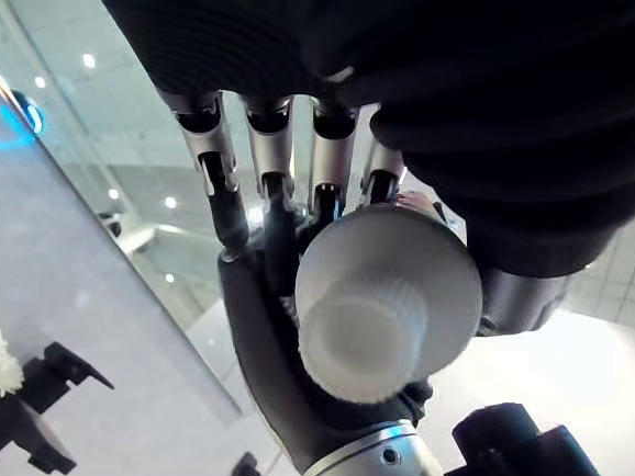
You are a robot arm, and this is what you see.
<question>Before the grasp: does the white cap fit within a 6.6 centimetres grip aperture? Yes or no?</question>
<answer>yes</answer>
